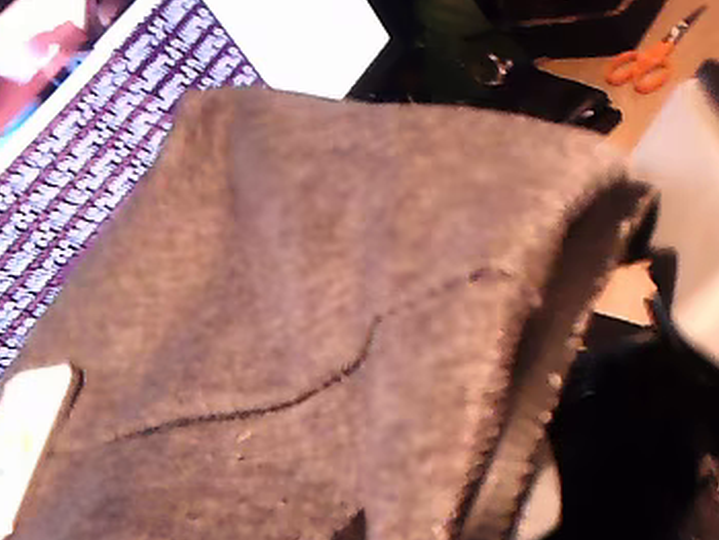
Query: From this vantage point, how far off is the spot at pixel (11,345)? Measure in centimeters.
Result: 53.6 centimeters
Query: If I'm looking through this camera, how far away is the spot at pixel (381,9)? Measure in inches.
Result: 27.0 inches
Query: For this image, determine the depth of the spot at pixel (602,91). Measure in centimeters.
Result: 69.8 centimeters
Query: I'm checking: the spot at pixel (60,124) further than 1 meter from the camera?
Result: no
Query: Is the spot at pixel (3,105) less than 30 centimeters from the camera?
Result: no
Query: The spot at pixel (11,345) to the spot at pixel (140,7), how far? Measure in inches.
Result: 8.3 inches
